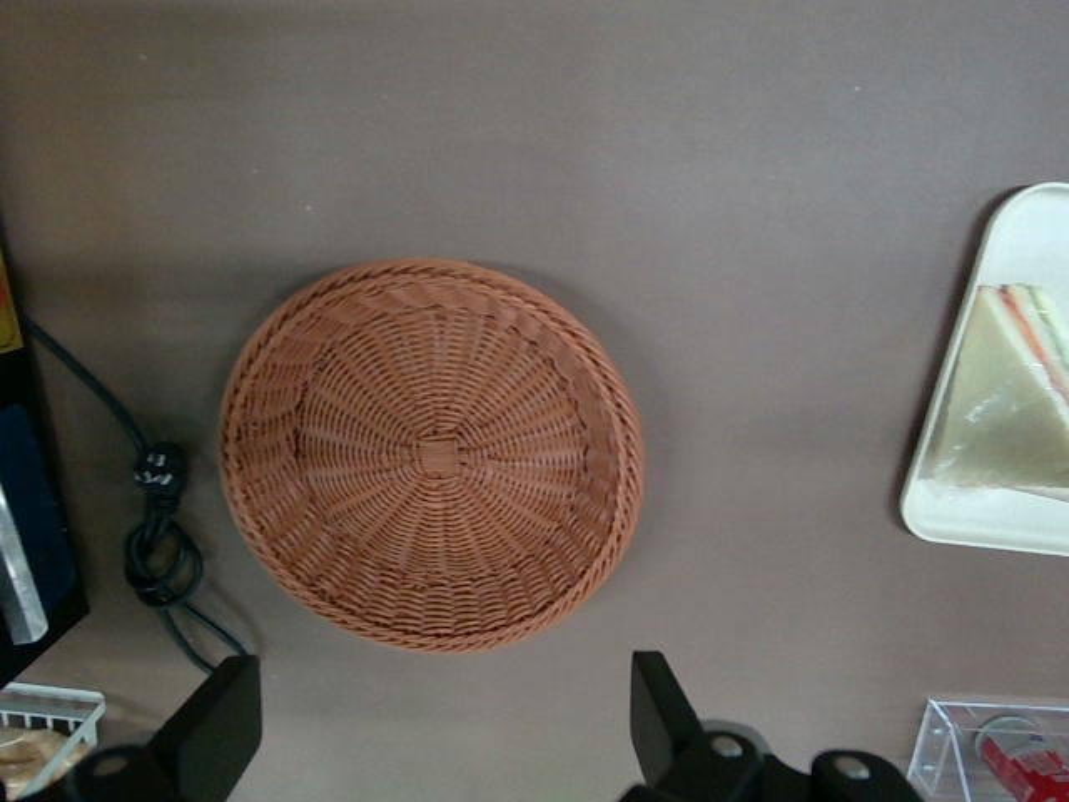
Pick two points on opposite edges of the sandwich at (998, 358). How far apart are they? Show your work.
Physical size: about 13.7 cm
Edge pixels: (998, 286), (998, 485)
Size in pixels = 485 - 286 = 199 px
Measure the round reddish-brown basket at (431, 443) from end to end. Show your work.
Physical size: about 28.9 cm
Edge pixels: (221, 455), (642, 455)
Size in pixels = 642 - 221 = 421 px
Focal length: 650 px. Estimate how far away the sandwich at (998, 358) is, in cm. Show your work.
Distance = focal length * physical size / size in pixels = 650 * 13.7 / 199 = 44.7 cm
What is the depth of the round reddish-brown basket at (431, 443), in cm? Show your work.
Distance = focal length * physical size / size in pixels = 650 * 28.9 / 421 = 44.6 cm
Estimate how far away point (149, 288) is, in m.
0.465
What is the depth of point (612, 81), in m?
0.415
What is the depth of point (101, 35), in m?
0.418
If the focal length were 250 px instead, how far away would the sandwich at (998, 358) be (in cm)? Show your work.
Distance = focal length * physical size / size in pixels = 250 * 13.7 / 199 = 17.2 cm
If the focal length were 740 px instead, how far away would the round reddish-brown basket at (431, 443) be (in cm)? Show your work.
Distance = focal length * physical size / size in pixels = 740 * 28.9 / 421 = 50.8 cm
